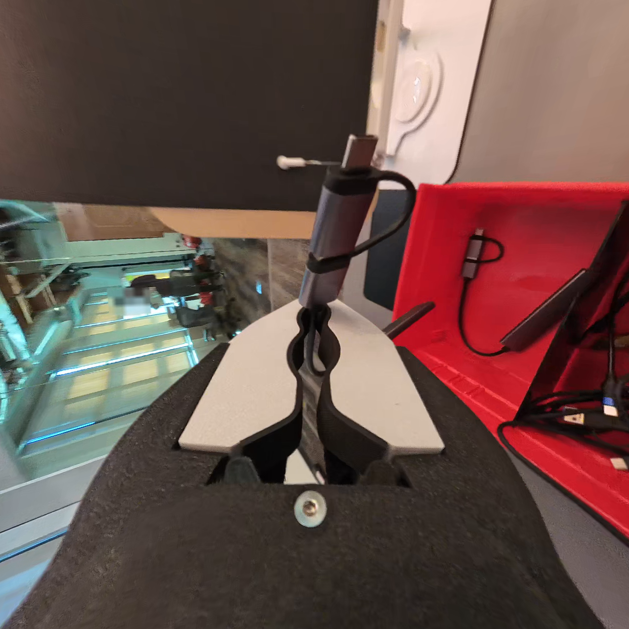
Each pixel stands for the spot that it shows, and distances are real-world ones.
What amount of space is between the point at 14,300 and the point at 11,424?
2.173 m

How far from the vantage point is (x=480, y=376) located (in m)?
0.320

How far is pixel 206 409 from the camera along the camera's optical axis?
7.1 centimetres

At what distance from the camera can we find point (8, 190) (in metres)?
0.271

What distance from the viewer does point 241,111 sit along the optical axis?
0.244 m

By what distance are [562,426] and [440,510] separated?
0.942 feet

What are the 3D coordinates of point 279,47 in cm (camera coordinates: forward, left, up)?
(23.0, 2.9, 22.2)

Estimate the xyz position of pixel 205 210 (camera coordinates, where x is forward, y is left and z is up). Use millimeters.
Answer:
(273, 109, 103)

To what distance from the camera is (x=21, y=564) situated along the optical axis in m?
2.149

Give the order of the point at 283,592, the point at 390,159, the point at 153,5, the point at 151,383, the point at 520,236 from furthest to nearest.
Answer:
the point at 151,383
the point at 390,159
the point at 520,236
the point at 153,5
the point at 283,592

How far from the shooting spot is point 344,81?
24.4 centimetres

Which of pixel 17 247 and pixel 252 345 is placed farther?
pixel 17 247

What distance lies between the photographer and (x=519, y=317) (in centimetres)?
30.6

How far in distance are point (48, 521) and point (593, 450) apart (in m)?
3.763

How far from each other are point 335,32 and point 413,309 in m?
0.242

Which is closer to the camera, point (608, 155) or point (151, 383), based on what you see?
point (608, 155)

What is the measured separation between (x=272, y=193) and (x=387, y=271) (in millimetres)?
259

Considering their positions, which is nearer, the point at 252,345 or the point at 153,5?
the point at 252,345

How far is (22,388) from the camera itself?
10.430 ft

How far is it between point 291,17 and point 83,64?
173mm

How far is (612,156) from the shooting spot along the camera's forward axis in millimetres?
229

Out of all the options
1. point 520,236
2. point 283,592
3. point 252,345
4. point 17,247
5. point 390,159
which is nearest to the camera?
point 283,592

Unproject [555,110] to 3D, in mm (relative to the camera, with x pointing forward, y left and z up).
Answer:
(253, -221, 187)
